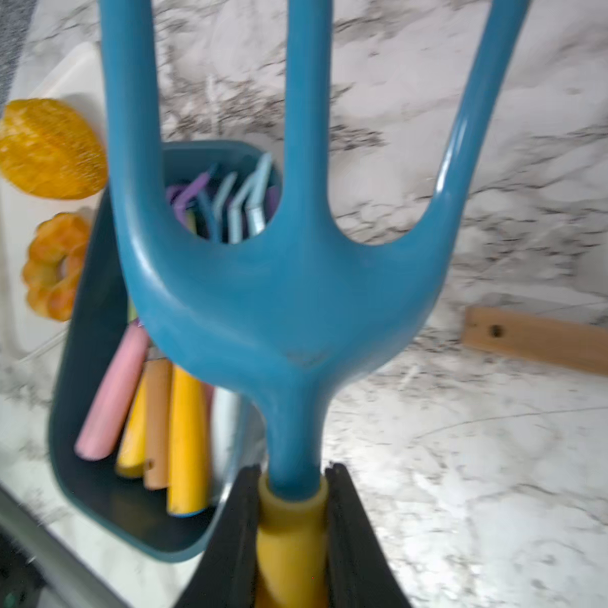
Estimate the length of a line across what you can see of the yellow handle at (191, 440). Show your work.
Actual span ≈ 2.5 cm
Opposite edges: (169, 440), (207, 441)
Span in pixels = √((207 − 169)² + (441 − 440)²) = 38 px
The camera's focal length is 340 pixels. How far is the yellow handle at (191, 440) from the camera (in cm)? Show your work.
Distance = focal length × actual span ÷ span in pixels = 340 × 2.5 ÷ 38 = 22.4 cm
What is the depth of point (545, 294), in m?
0.202
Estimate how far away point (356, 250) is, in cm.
7.7
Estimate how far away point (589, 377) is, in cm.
18.7
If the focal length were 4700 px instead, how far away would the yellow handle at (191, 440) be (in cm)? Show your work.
Distance = focal length × actual span ÷ span in pixels = 4700 × 2.5 ÷ 38 = 309.2 cm
